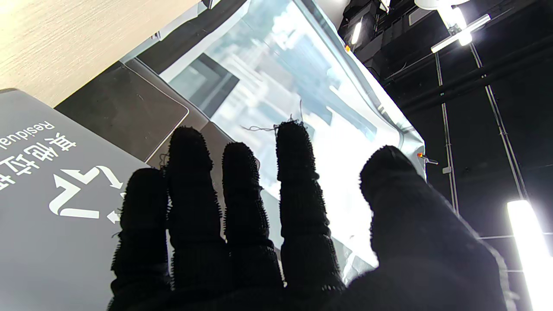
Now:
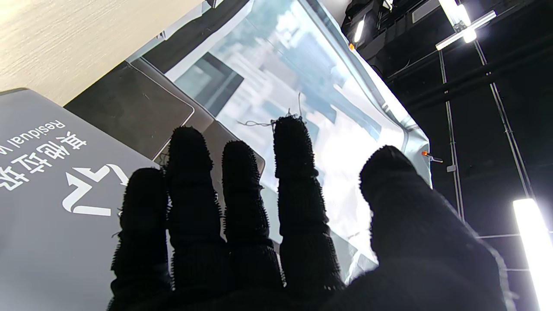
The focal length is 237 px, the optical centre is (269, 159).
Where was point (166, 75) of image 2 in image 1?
[160, 76]
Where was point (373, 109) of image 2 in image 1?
[369, 111]
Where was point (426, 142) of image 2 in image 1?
[421, 144]
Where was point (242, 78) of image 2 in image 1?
[237, 80]
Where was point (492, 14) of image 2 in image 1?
[487, 17]
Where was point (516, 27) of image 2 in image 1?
[511, 30]
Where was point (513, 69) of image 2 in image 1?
[508, 72]
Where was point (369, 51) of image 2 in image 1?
[365, 53]
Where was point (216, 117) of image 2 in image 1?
[210, 118]
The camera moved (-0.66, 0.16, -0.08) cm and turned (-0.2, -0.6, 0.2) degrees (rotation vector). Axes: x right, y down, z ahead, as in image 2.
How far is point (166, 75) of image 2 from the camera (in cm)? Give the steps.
In image 1: (160, 76)
Lens distortion: small
Without the rotation = (160, 76) rotated by (0.2, 0.6, -0.2) degrees = (163, 76)
Shift in x = 163 − 166 = -3 px, too small to triangulate
Estimated depth ≈ 55.9 cm
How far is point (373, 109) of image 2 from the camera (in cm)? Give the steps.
In image 1: (369, 111)
Lens distortion: small
Without the rotation = (369, 111) rotated by (0.2, 0.6, -0.2) degrees = (372, 110)
Shift in x = 372 − 373 = -1 px, too small to triangulate
Estimated depth ≈ 106.6 cm
